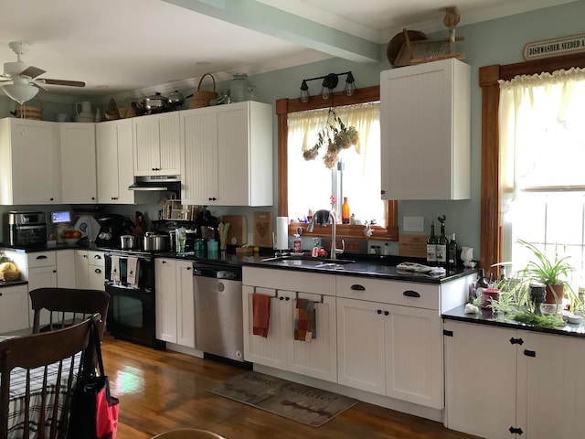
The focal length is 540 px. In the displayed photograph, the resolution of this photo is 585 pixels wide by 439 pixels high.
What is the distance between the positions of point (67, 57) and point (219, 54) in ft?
4.35

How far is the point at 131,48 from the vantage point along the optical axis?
443 centimetres

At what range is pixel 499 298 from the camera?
3404 mm

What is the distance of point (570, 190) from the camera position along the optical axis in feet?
11.3

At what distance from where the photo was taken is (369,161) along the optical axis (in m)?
4.41

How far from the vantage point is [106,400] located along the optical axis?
6.89 ft

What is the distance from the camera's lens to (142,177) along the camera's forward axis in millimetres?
5824

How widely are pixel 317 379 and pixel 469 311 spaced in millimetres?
1319

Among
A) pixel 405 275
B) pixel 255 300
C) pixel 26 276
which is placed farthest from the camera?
pixel 26 276

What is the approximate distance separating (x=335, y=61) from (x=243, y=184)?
4.34 feet

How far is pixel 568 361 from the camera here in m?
2.93

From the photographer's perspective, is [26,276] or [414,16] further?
[26,276]

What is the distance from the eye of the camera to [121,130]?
5.94m

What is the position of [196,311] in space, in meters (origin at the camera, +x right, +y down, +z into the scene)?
(-0.85, 0.81, 4.77)

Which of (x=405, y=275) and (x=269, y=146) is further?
(x=269, y=146)

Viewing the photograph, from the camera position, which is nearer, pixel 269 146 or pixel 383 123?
pixel 383 123

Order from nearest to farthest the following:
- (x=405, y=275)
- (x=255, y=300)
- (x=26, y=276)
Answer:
(x=405, y=275), (x=255, y=300), (x=26, y=276)

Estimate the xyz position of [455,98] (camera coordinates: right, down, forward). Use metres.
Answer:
(1.09, -0.81, 3.61)

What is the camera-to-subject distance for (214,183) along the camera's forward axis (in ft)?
16.6

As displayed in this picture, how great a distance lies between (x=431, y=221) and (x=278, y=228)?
134cm

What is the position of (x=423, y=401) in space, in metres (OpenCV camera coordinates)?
(0.84, 1.16, 3.45)

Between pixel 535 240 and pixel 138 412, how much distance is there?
2.95 m

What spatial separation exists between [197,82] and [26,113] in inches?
78.4
